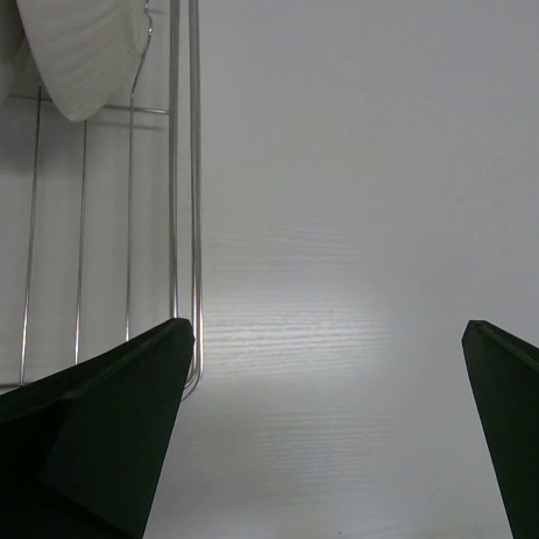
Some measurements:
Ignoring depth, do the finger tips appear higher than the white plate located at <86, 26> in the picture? No.
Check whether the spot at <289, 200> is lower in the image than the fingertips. No.
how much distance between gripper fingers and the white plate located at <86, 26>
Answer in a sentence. Distance from the claw tips to the white plate located at <86, 26> is estimated at 7.8 in.
